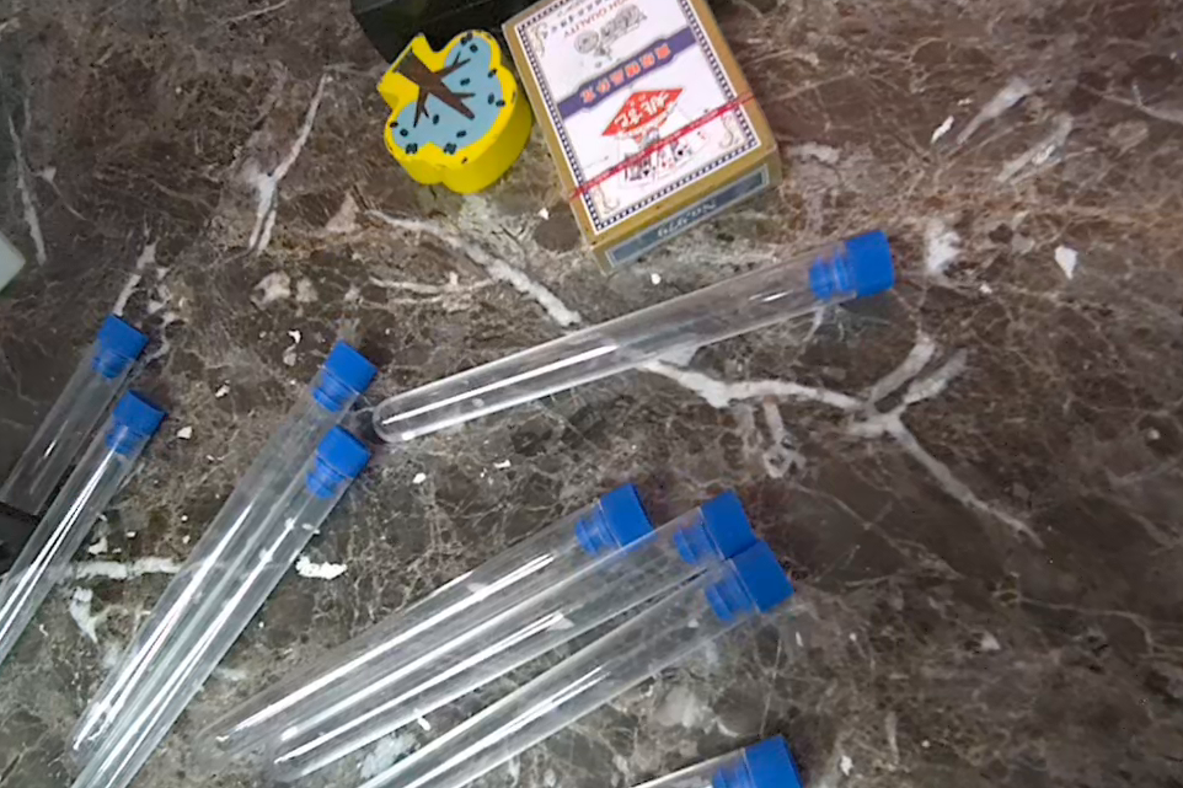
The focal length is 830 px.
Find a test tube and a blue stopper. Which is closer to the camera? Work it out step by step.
Test tube: at (850, 269), depth ≈ 22.5 cm
Blue stopper: at (760, 787), depth ≈ 20.1 cm
Comparison: 20.1 < 22.5
Closer to the camera: blue stopper
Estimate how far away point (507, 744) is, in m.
0.237
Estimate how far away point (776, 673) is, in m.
0.219
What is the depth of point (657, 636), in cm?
22.8
